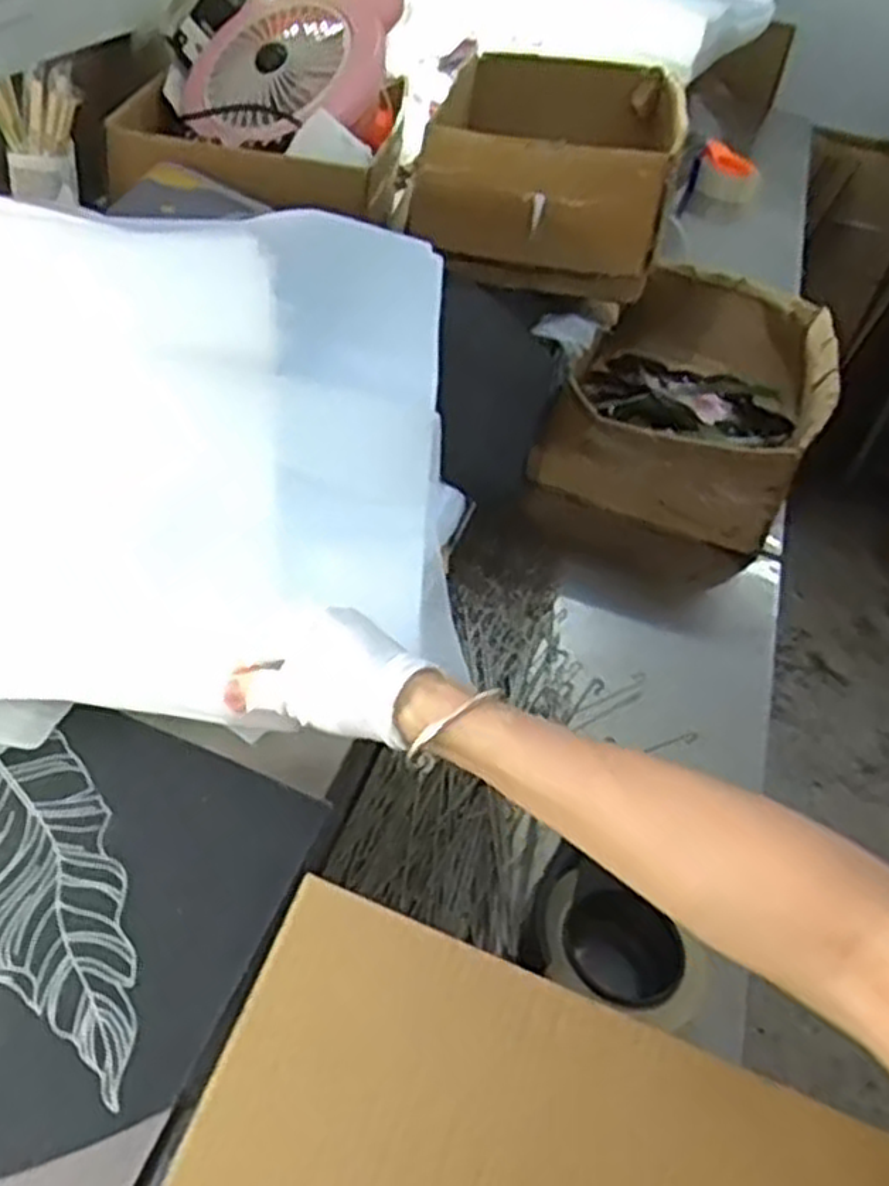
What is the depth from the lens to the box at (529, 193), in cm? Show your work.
Opposite edges: (420, 150), (672, 191)
Real size across the view ≈ 29.2 cm
Size in the image = √((672 − 420)² + (191 − 150)²) = 255 px
Focal length ≈ 960 px
Depth = focal length × real size / size in the image = 960 × 29.2 / 255 = 109.9 cm
